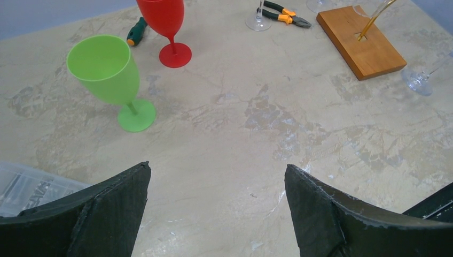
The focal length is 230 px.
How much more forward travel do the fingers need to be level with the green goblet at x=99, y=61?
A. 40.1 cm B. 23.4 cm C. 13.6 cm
B
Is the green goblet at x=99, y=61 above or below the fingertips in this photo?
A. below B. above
B
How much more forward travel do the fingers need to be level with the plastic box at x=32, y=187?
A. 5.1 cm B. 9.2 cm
B
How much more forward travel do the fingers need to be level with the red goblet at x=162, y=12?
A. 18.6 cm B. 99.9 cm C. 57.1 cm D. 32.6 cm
D
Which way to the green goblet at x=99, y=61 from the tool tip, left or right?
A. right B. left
B
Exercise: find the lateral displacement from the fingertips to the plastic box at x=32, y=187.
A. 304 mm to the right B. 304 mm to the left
B
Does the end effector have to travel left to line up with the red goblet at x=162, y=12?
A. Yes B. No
A
